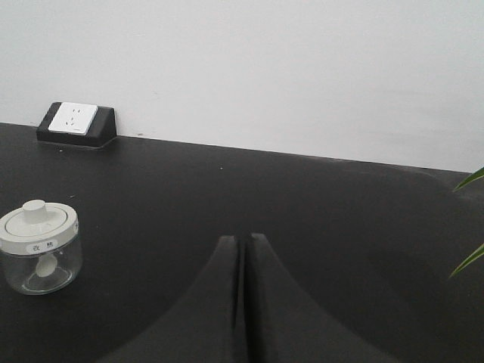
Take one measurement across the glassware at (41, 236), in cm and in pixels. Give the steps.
True span ≈ 10.4 cm
Edges: (41, 200), (41, 294)
Span in the image = 294 - 200 = 94 px
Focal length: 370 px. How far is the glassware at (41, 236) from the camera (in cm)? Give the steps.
Depth = focal length * true span / span in the image = 370 * 10.4 / 94 = 40.9 cm
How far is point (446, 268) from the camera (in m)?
0.525
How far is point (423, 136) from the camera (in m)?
0.835
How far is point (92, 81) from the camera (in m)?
0.860
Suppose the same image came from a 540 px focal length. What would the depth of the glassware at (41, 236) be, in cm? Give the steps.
Depth = focal length * true span / span in the image = 540 * 10.4 / 94 = 59.7 cm
